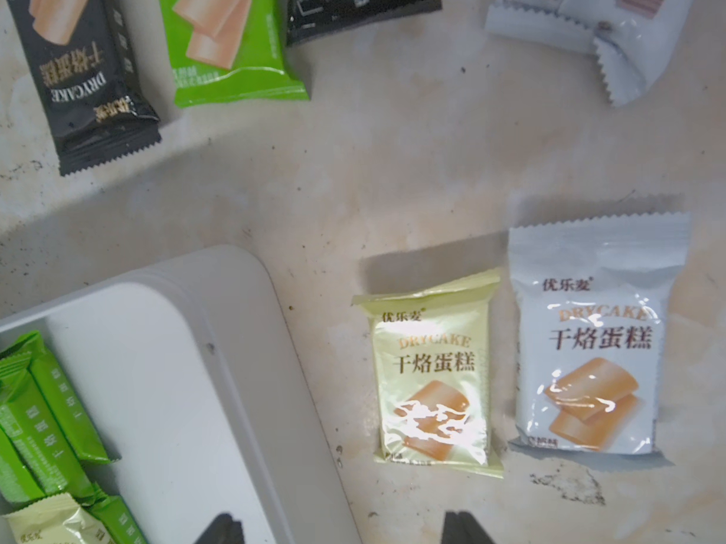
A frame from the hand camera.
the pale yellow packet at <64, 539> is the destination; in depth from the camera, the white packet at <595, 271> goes farther
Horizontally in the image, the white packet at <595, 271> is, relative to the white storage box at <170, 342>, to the right.
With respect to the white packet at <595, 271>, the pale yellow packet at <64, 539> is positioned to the left in the frame.
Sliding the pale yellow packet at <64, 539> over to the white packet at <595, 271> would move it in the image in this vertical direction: up.
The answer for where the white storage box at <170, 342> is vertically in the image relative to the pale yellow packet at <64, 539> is up.
